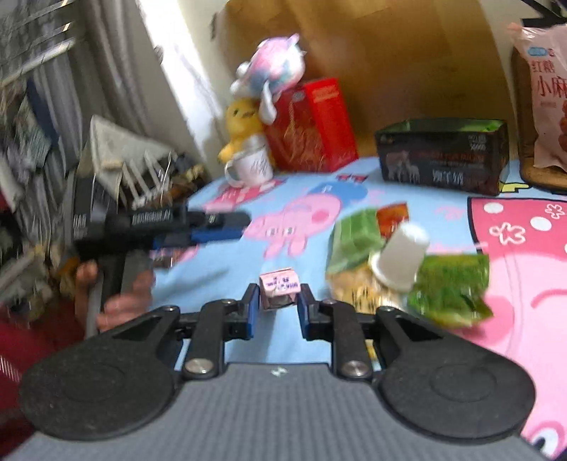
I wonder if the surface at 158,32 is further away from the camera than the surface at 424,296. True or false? True.
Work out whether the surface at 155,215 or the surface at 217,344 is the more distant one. The surface at 155,215.
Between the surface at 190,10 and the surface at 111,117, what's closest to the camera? The surface at 190,10.
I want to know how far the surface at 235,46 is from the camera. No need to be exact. About 68cm.
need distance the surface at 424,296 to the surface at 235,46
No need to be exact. About 83cm.
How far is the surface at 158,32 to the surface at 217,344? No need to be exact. About 107cm.
